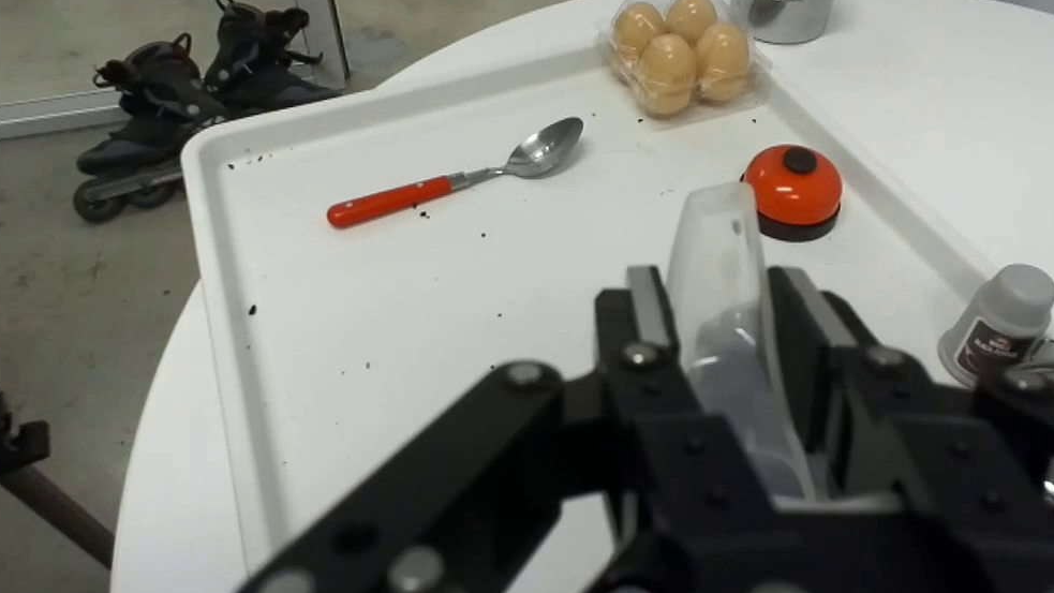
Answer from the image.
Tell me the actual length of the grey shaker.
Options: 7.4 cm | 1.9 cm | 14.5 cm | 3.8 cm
7.4 cm
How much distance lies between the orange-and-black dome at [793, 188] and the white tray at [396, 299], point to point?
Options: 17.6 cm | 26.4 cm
26.4 cm
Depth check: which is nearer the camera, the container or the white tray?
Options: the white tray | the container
the container
